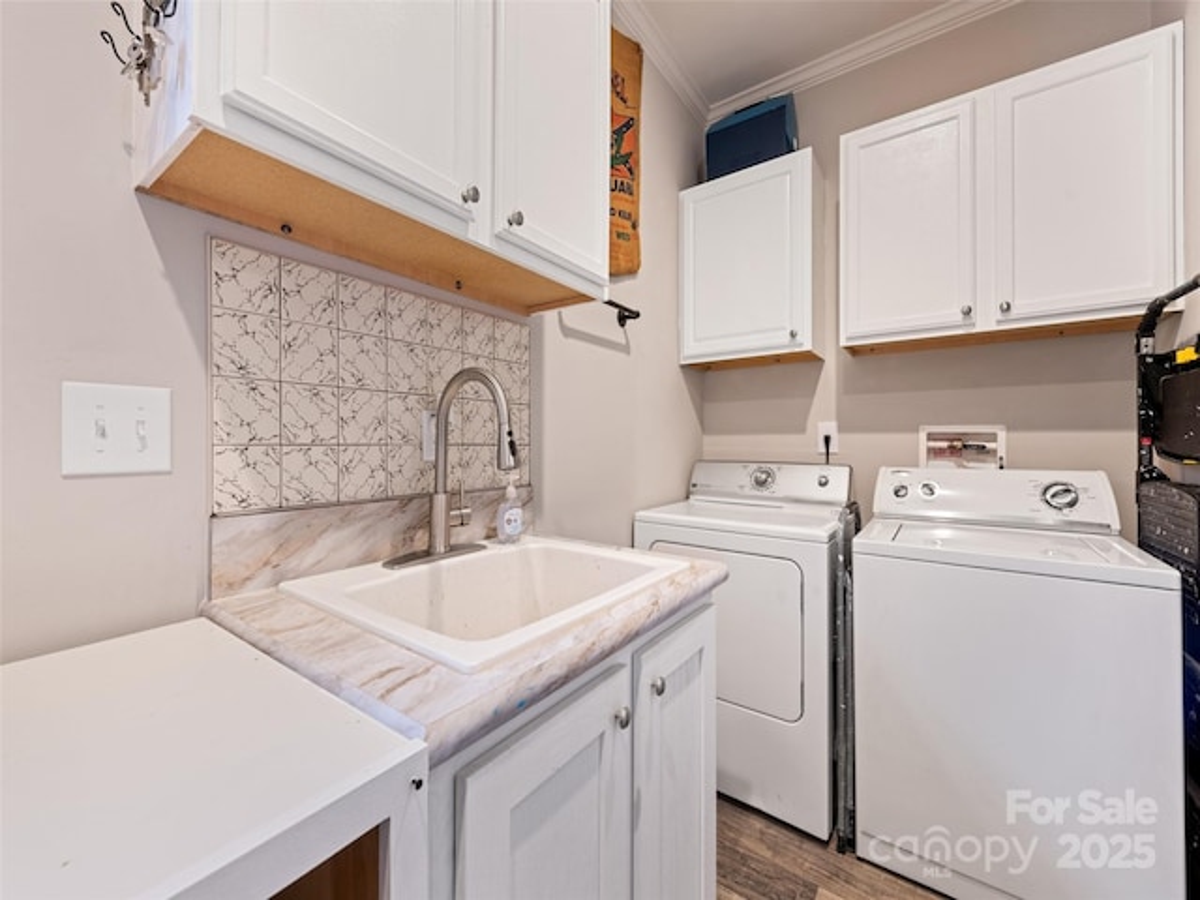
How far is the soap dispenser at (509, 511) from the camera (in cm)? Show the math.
Endpoints: (512, 471), (512, 543)
Physical span: about 19.0 cm
Apparent span = 543 - 471 = 72 px
Focal length: about 500 px
Distance = focal length * physical span / apparent span = 500 * 19.0 / 72 = 131.9 cm
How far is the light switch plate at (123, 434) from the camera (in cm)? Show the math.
Endpoints: (61, 428), (171, 428)
Physical span: about 17.3 cm
Apparent span = 171 - 61 = 110 px
Distance = focal length * physical span / apparent span = 500 * 17.3 / 110 = 78.6 cm
